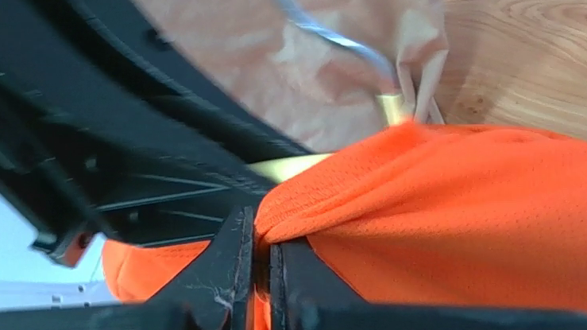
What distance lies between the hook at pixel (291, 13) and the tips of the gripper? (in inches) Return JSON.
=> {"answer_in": 10.8}
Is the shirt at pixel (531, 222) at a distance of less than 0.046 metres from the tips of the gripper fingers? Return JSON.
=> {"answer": false}
